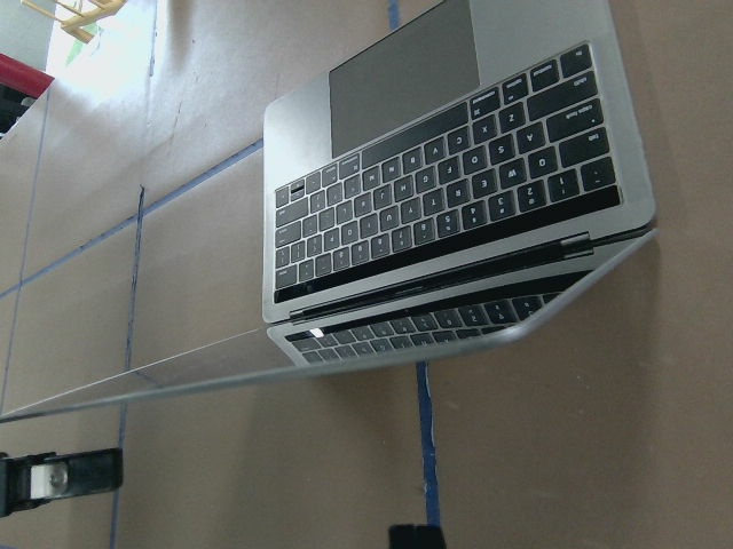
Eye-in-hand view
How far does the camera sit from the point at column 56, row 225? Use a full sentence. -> From the lens, the point at column 56, row 225 is about 0.83 metres away.
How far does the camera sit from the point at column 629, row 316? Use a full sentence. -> From the lens, the point at column 629, row 316 is about 0.27 metres away.
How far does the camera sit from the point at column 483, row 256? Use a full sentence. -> From the lens, the point at column 483, row 256 is about 0.32 metres away.
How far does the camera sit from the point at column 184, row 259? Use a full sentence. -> From the lens, the point at column 184, row 259 is about 0.57 metres away.
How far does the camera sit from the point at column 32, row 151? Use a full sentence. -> From the lens, the point at column 32, row 151 is about 1.00 metres away.
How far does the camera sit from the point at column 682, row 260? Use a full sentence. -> From the lens, the point at column 682, row 260 is about 0.26 metres away.
